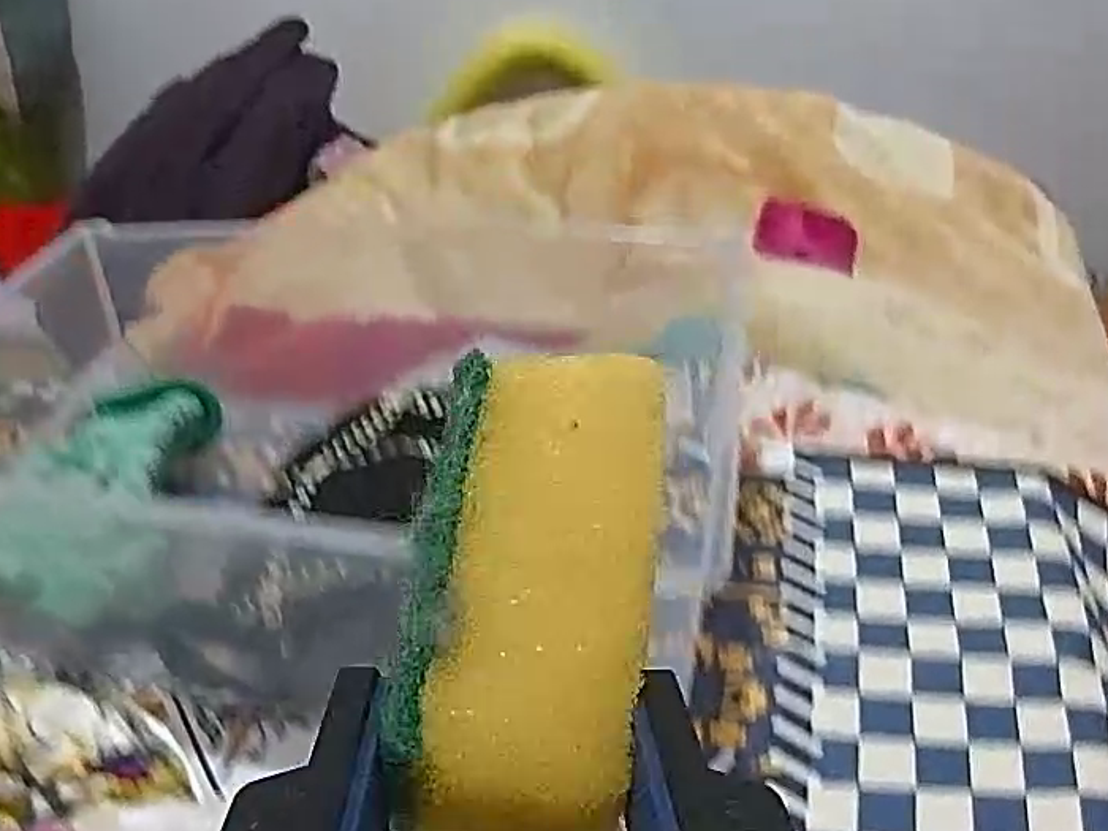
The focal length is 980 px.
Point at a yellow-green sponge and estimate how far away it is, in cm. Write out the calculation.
Pixel: (510, 684)
Edge pixels: (412, 588), (649, 618)
Size in the image = sqrt((649 - 412)^2 + (618 - 588)^2) = 239 px
True size ≈ 2.9 cm
Distance from the camera = focal length * true size / size in the image = 980 * 2.9 / 239 = 11.9 cm
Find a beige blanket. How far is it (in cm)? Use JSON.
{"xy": [967, 320], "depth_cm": 66.8}
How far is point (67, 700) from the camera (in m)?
0.241
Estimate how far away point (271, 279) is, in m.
0.354
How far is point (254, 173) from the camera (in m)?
0.925
